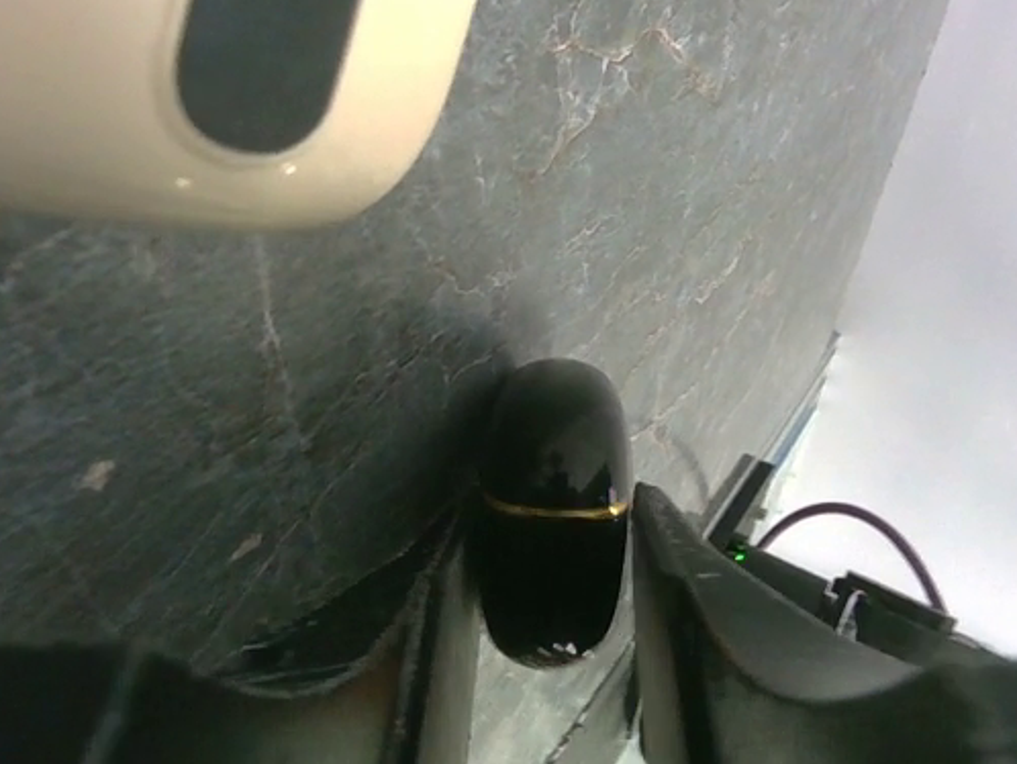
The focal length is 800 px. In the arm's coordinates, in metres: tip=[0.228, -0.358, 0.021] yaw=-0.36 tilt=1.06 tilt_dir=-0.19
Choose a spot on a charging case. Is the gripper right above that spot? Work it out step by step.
Charging case: at (178, 68)
Where the gripper would land: (488, 479)
Gap right in the image ≈ -0.058 m
Gap up in the image ≈ 0.099 m
Image right, in the arm's axes = (cos(yaw), sin(yaw)) = (cos(-0.36), sin(-0.36)) = (0.936, -0.352)
Image up, in the arm's axes = (-sin(yaw), cos(yaw)) = (0.352, 0.936)
Move = gap right × image right + gap up × image up = -0.058 × (0.936, -0.352) + 0.099 × (0.352, 0.936) = (-0.019, 0.113) m
Target = tip + move = (0.228, -0.358) + (-0.019, 0.113) = (0.209, -0.245) m
Distance to move = √((-0.019)² + 0.113²) = 0.115 m
Lined up (within 0.02 m)? 0.115 ≥ 0.02, so no
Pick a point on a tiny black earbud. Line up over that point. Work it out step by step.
Tiny black earbud: at (546, 538)
Where the gripper would land: (488, 479)
Gap right in the image ≈ -0.026 m (as if seen from straight overhead; perspective puts the point's pixel right of the landing spot)
Gap up in the image ≈ 0.027 m (as if seen from straight overhead; perspective puts the point's pixel below the landing spot)
Image right, in the arm's axes = (cos(yaw), sin(yaw)) = (cos(-0.36), sin(-0.36)) = (0.936, -0.352)
Image up, in the arm's axes = (-sin(yaw), cos(yaw)) = (0.352, 0.936)
Move = gap right × image right + gap up × image up = -0.026 × (0.936, -0.352) + 0.027 × (0.352, 0.936) = (-0.015, 0.034) m
Target = tip + move = (0.228, -0.358) + (-0.015, 0.034) = (0.213, -0.324) m
Distance to move = √((-0.015)² + 0.034²) = 0.037 m
Already lined up (within 0.02 m)? 0.037 ≥ 0.02, so no
